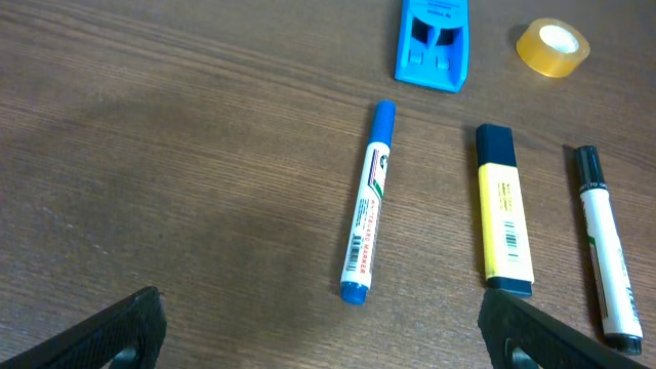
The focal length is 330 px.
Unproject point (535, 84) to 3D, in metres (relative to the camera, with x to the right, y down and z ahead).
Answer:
(0.183, -0.086, 0.287)

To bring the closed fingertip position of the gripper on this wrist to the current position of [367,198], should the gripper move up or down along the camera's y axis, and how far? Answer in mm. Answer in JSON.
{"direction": "up", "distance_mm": 26}

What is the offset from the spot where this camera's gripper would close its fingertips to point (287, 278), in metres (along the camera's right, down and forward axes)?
(-0.021, 0.018, 0.089)

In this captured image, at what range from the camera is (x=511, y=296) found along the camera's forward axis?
8.3 centimetres

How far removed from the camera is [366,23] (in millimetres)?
299

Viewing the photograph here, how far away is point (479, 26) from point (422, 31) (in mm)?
82

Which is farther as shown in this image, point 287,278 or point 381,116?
point 381,116

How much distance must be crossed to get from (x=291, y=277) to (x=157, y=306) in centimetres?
9.8

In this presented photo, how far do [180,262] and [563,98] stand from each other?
0.32 m

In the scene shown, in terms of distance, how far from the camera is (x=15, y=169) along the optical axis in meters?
0.19

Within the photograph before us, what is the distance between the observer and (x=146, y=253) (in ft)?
0.59

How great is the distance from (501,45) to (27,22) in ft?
1.29

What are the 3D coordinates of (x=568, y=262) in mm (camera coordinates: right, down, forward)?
(154, 50, 209)

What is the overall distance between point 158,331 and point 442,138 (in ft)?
0.71

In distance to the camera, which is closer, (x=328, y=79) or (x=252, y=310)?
(x=252, y=310)

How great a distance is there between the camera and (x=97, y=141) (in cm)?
20.9

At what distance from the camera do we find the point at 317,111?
0.796ft

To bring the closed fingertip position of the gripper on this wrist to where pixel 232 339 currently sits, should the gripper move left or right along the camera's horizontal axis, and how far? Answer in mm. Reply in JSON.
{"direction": "left", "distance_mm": 46}

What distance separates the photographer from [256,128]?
229mm

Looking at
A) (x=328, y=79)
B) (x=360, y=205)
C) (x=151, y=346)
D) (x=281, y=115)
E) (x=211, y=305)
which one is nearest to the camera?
(x=151, y=346)

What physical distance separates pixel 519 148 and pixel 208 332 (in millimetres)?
244

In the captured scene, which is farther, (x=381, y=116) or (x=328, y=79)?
(x=328, y=79)

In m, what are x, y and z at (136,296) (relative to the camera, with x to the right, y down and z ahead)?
(-0.047, 0.028, 0.083)

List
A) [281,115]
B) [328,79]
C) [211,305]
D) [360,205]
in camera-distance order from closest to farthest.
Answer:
[211,305]
[360,205]
[281,115]
[328,79]

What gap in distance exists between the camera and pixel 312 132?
23.3 cm

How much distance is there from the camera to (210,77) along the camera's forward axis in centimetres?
24.6

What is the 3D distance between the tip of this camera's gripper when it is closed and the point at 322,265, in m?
0.10
